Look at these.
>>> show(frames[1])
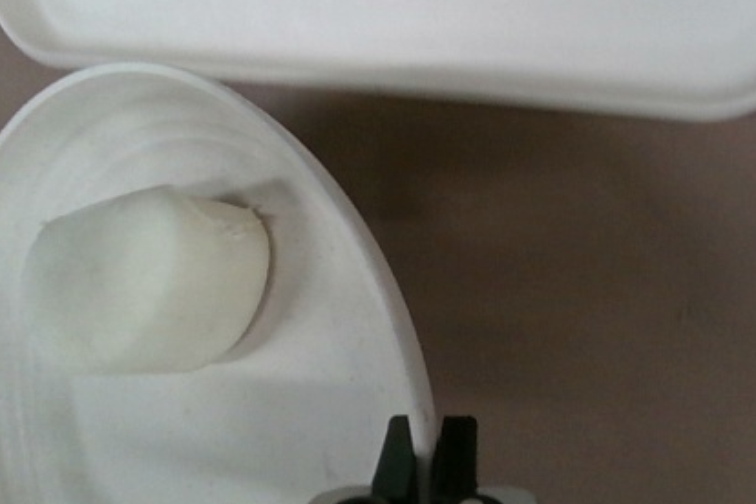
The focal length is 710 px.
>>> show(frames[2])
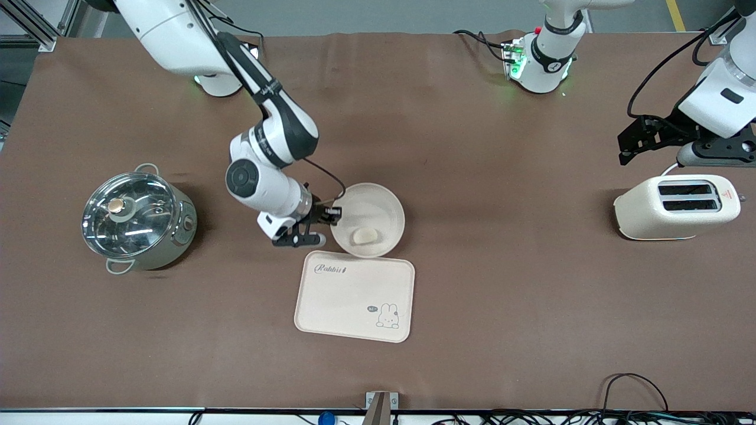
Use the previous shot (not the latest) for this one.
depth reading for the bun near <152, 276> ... 182 mm.
